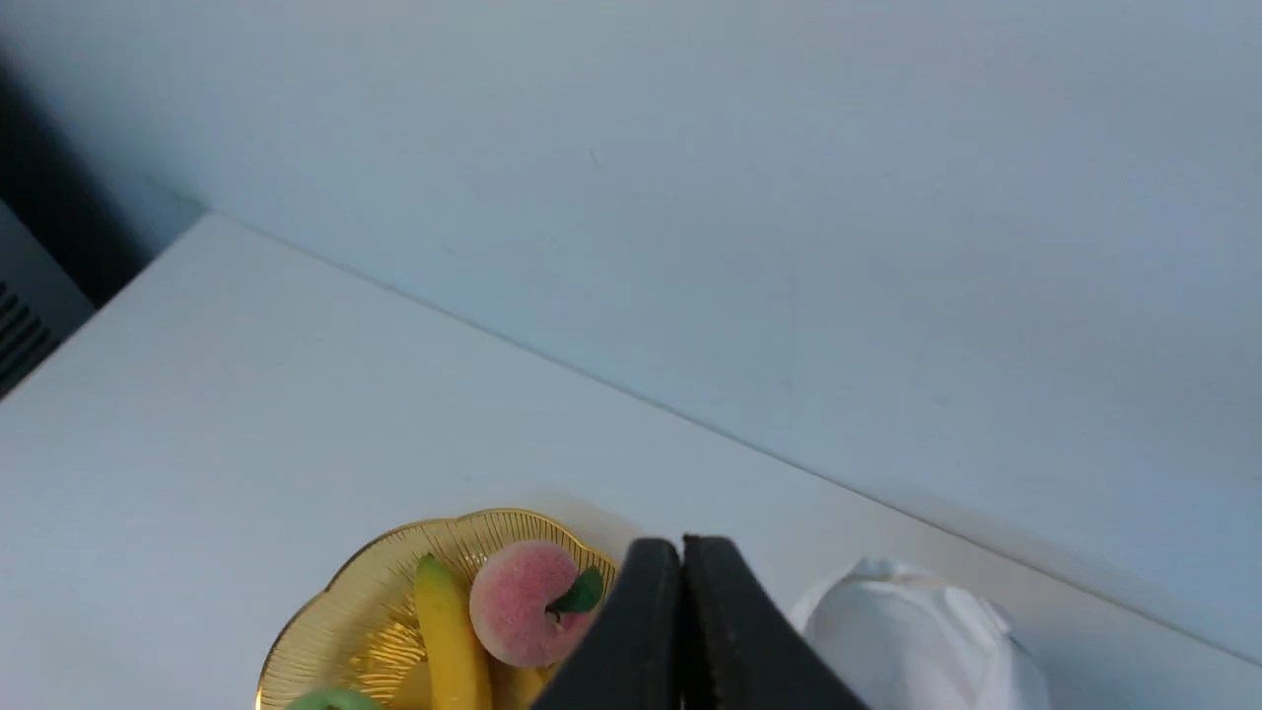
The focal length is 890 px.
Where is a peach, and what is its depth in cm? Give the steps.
Location: (520, 603)
Edge pixels: (495, 657), (566, 549)
Size in the image = sqrt((566 - 495)^2 + (657 - 549)^2) = 129 px
Physical size: about 7.4 cm
Depth = focal length * physical size / size in the image = 890 * 7.4 / 129 = 51.1 cm
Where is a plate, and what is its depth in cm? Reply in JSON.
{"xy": [370, 611], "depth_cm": 52.4}
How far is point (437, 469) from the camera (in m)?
0.614
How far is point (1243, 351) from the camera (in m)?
0.365
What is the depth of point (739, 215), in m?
0.439
